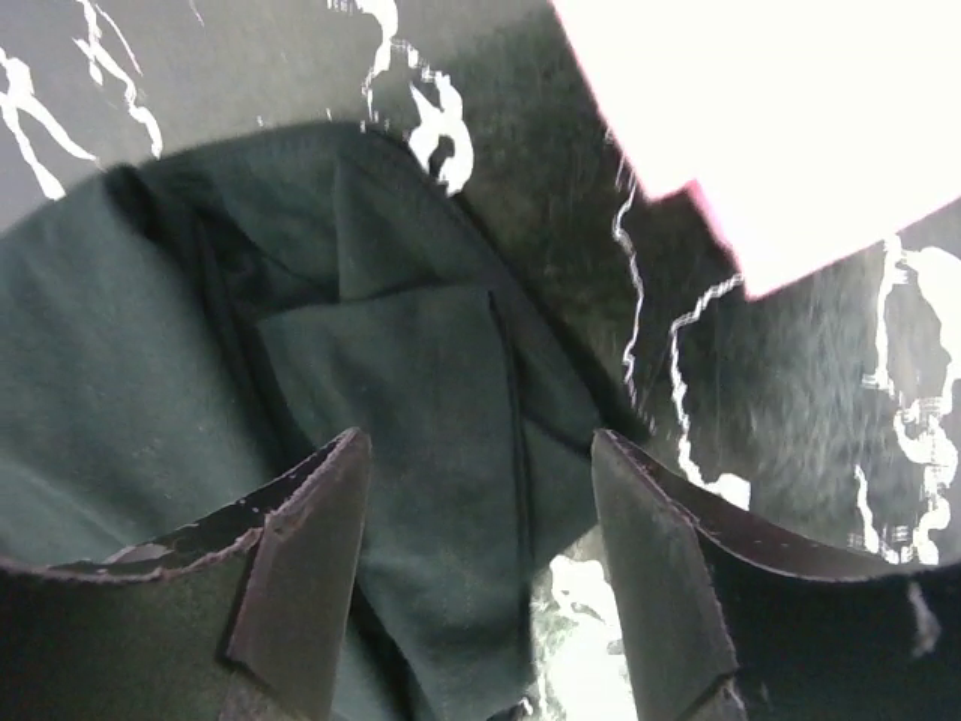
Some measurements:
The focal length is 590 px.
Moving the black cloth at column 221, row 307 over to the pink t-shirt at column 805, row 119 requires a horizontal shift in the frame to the right.
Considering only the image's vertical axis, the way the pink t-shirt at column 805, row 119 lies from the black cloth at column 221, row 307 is up.
